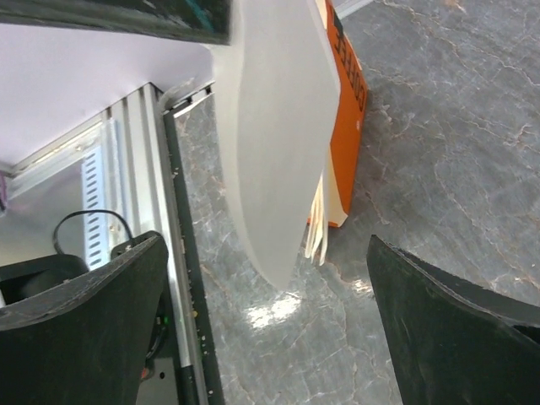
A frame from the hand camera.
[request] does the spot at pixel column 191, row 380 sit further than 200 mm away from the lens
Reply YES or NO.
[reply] YES.
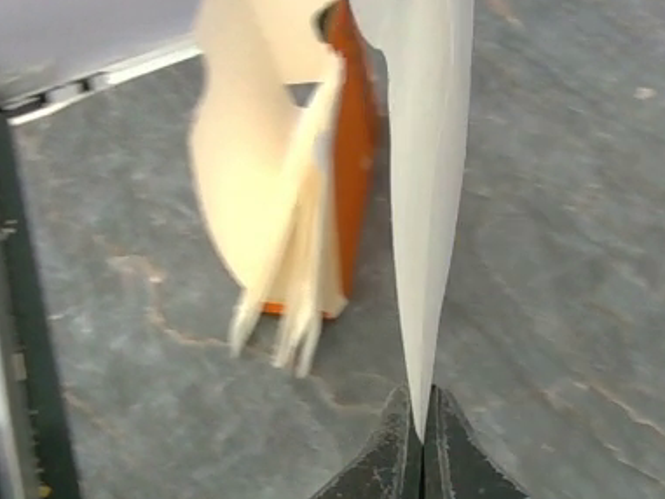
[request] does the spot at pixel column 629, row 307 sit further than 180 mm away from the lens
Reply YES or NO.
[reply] YES.
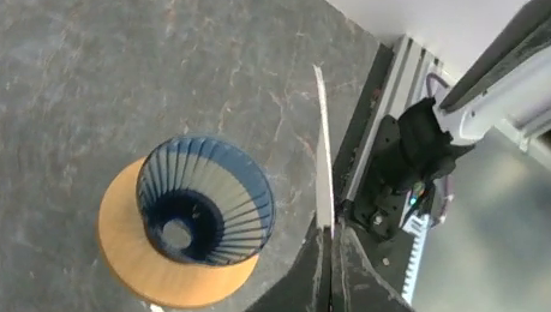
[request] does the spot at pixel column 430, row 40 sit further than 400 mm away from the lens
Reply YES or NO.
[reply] YES.
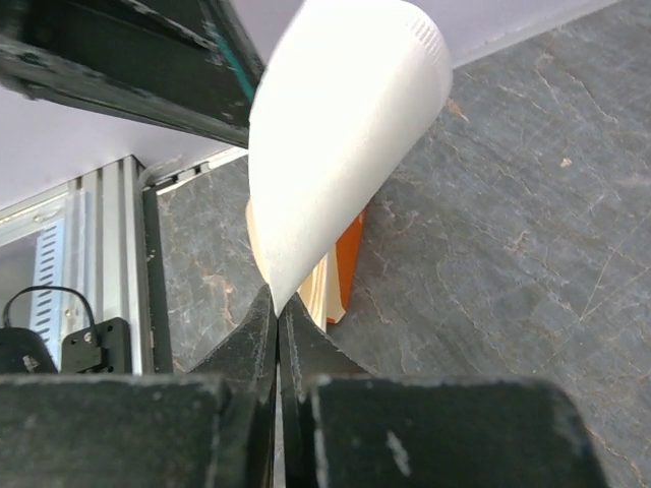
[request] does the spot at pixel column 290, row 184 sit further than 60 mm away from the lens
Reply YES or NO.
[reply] YES.
